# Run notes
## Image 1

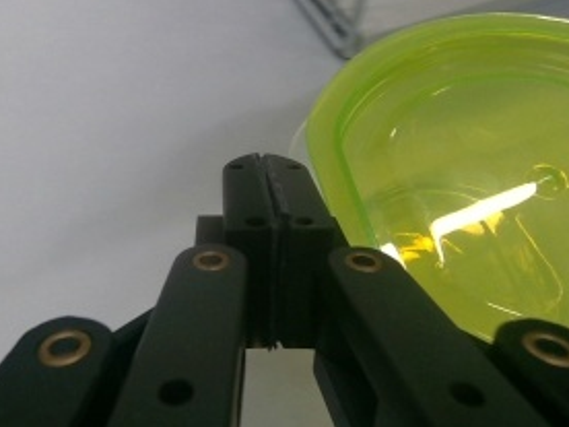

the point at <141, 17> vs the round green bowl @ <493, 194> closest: round green bowl @ <493, 194>
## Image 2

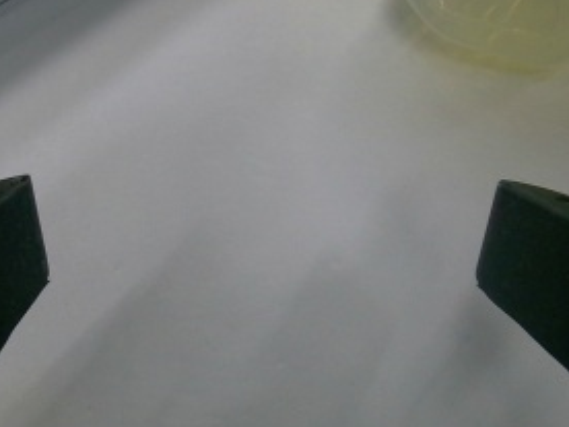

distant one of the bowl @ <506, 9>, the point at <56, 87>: bowl @ <506, 9>
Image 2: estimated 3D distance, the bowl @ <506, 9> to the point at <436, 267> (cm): 10.9
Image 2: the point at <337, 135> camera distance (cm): 14.7
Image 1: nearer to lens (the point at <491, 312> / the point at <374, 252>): point at <374, 252>
